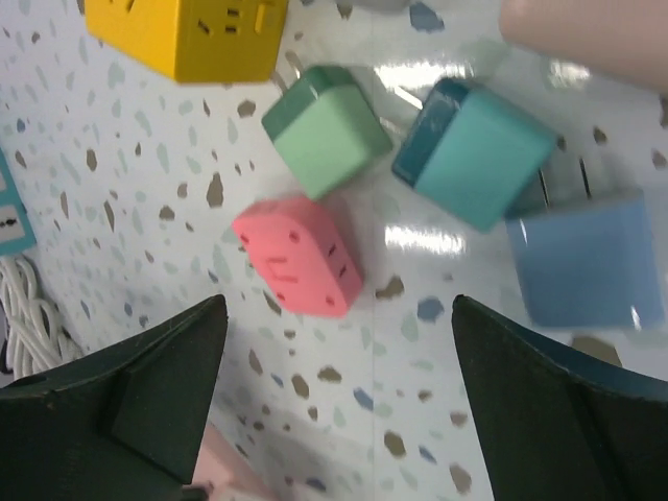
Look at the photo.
<question>If the pink plug and the teal cube @ [475, 146] were packed in a box in reverse order from how the photo shows them, which side would the pink plug be on, right or left?</question>
<answer>right</answer>
<question>When shrinking the frame from the left edge only, which survives the crop longest, the blue cube @ [590, 262] or the pink plug?</question>
<answer>the blue cube</answer>
<question>Taking min over x of the image's centre point and the blue cube @ [590, 262], which would be picked, the centre or the object?</question>
<answer>the centre</answer>
<question>If you widened the canvas to add room next to the yellow cube @ [188, 31] on the side away from the teal cube @ [475, 146], which edge would you extend, right or left?</question>
<answer>left</answer>
<question>Would telling the robot to swing its gripper rightward in the camera frame send it toward it or away from it, with respect to the yellow cube @ [188, 31]?</question>
<answer>away from it</answer>
<question>If the lens is focused on the blue cube @ [590, 262], should I tell the photographer to turn the focus nearer or farther to sharpen the pink plug?</question>
<answer>farther</answer>
